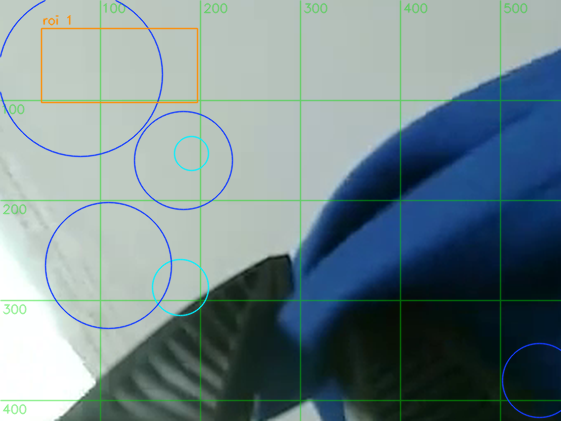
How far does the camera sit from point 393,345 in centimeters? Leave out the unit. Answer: 11.0
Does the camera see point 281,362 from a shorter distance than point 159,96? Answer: yep
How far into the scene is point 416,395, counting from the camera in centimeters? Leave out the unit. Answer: 9.9
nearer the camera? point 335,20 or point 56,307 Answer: point 335,20
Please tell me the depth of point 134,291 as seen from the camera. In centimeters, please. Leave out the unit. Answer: 67.0
